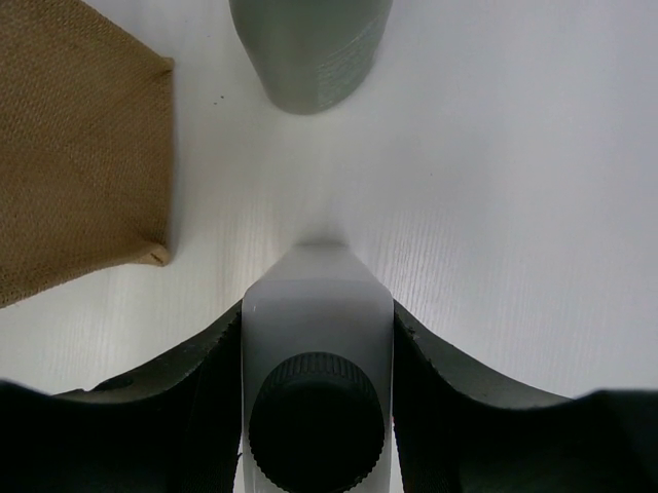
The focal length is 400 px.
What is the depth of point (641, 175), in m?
0.274
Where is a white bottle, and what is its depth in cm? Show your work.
Location: (319, 313)
Opposite edges: (243, 369), (391, 369)
Size in pixels = 391 - 243 = 148 px
Real size ≈ 4.3 cm
Distance from the camera = focal length · real size / size in pixels = 400 · 4.3 / 148 = 11.6 cm
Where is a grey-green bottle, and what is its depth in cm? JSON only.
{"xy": [312, 48], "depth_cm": 16.6}
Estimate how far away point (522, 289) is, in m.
0.281
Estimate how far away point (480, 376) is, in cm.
8.0
